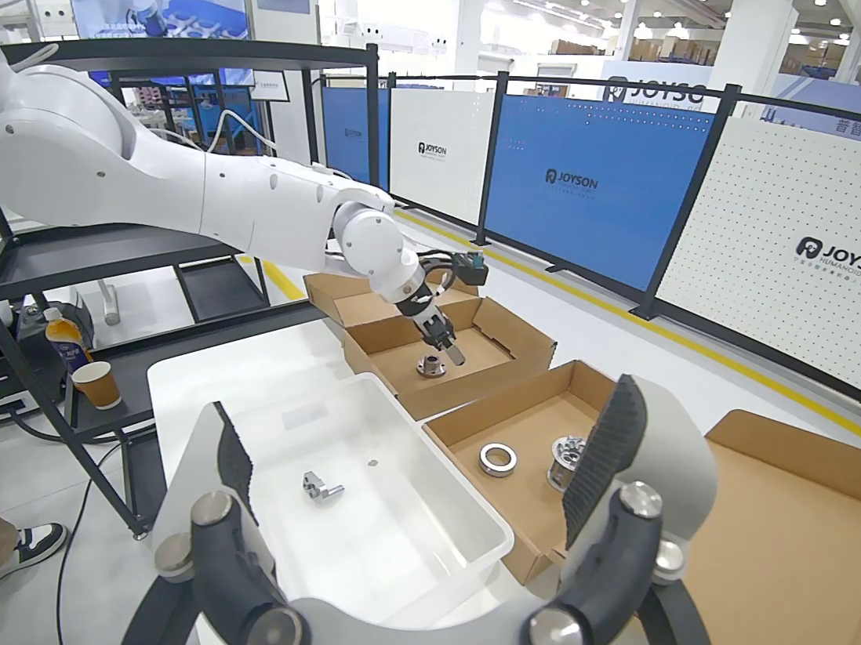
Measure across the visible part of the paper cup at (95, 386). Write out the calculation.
True size: about 11.2 cm
Edge pixels: (87, 362), (104, 410)
Apparent size = sqrt((104 - 87)^2 + (410 - 362)^2) = 51 px
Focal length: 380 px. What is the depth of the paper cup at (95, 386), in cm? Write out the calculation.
Depth = focal length * true size / apparent size = 380 * 11.2 / 51 = 83.5 cm
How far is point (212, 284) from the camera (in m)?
1.962
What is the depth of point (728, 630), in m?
0.260
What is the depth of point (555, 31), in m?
4.583
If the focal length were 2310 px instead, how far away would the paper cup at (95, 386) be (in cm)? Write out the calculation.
Depth = focal length * true size / apparent size = 2310 * 11.2 / 51 = 507.3 cm
